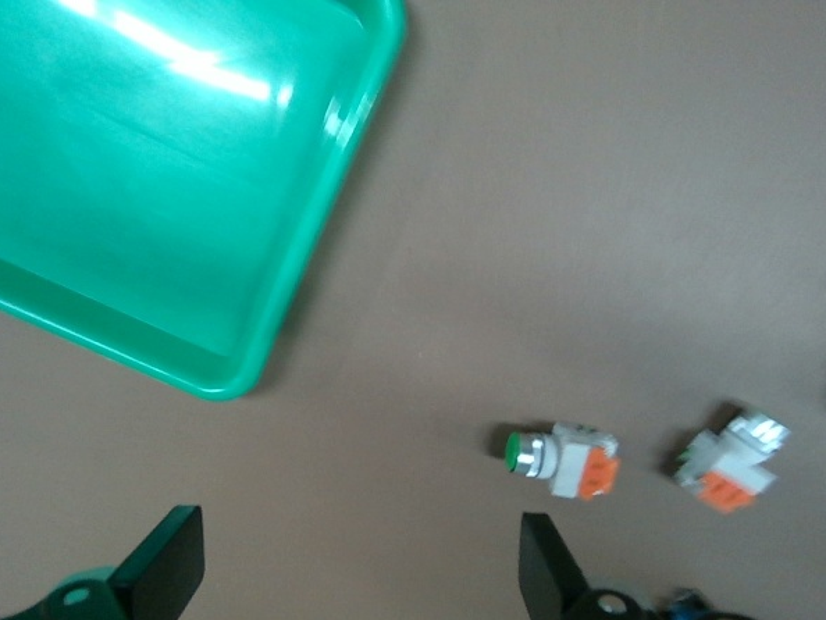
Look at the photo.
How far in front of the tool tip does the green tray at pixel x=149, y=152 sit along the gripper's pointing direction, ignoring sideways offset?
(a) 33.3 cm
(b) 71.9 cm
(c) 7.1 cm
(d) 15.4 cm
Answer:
d
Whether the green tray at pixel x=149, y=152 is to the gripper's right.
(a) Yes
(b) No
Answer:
b
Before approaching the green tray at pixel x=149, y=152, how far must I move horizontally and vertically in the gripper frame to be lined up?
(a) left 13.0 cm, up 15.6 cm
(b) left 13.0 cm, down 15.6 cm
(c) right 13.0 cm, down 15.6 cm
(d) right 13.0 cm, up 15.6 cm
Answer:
a
